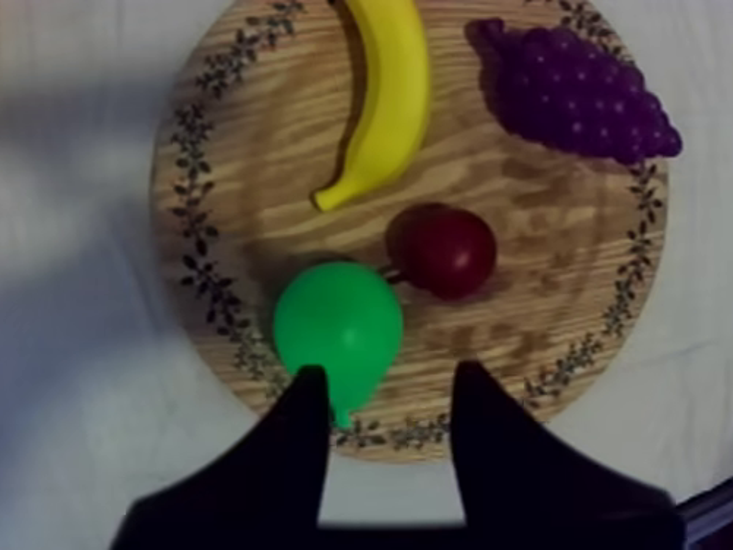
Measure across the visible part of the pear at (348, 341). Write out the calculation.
Actual size ≈ 7.0 cm
Edges: (290, 283), (384, 377)
Size in the image = √((384 − 290)² + (377 − 283)²) = 133 px
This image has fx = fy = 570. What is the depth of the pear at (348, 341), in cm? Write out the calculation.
Depth = focal length × actual size / size in the image = 570 × 7.0 / 133 = 30.0 cm
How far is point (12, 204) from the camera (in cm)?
28.0
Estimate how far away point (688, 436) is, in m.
0.417
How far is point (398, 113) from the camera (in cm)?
28.9
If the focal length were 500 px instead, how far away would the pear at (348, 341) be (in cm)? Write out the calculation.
Depth = focal length × actual size / size in the image = 500 × 7.0 / 133 = 26.3 cm
